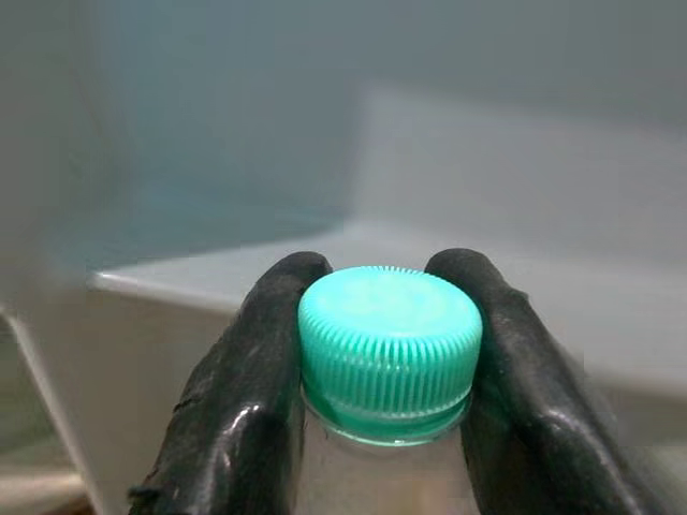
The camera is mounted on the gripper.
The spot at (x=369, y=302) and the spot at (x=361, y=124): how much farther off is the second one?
about 11.0 centimeters
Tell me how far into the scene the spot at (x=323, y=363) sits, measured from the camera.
about 6.5 centimeters
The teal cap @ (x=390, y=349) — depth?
about 6.1 centimeters
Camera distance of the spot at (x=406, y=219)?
about 19.5 centimeters
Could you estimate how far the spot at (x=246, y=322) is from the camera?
about 6.8 centimeters
